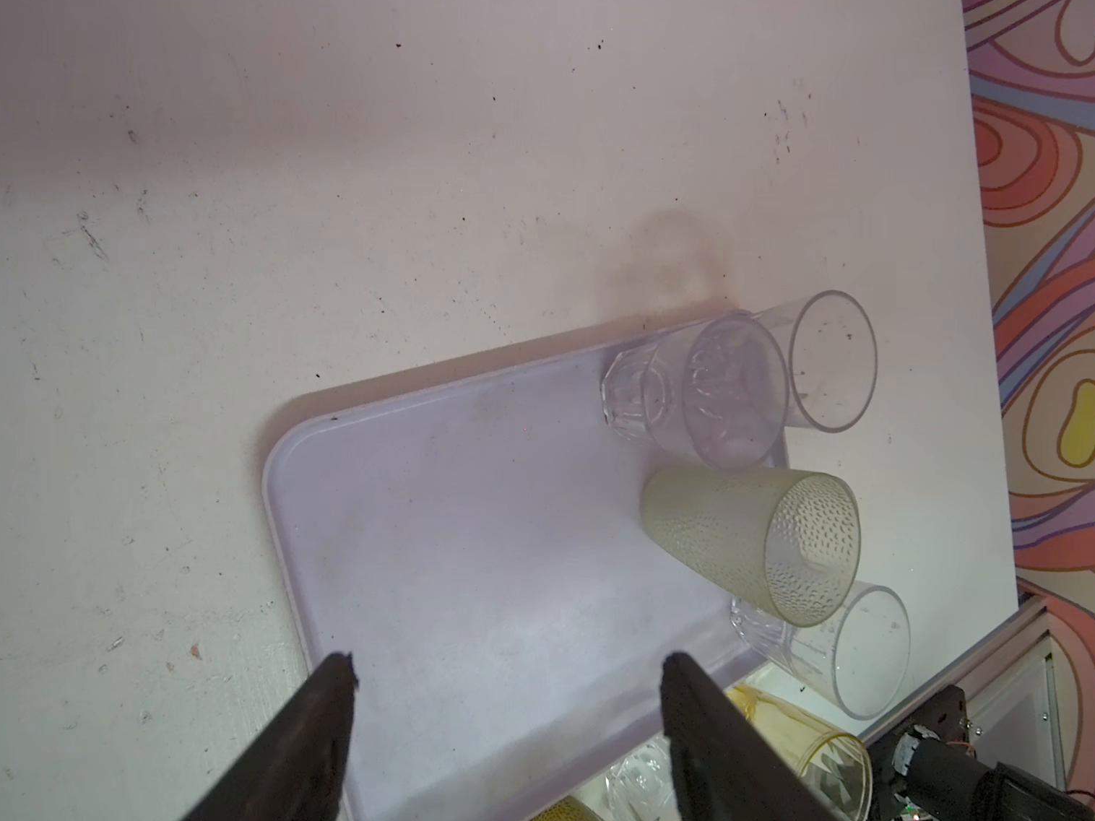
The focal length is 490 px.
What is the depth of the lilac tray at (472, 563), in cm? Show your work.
True size ~ 27.0 cm
Edges: (457, 382), (569, 790)
Apparent size = sqrt((569 - 457)**2 + (790 - 382)**2) = 423 px
Distance from the camera = focal length * true size / apparent size = 490 * 27.0 / 423 = 31.3 cm
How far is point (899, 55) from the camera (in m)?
0.475
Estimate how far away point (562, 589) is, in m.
0.333
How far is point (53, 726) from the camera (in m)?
0.229
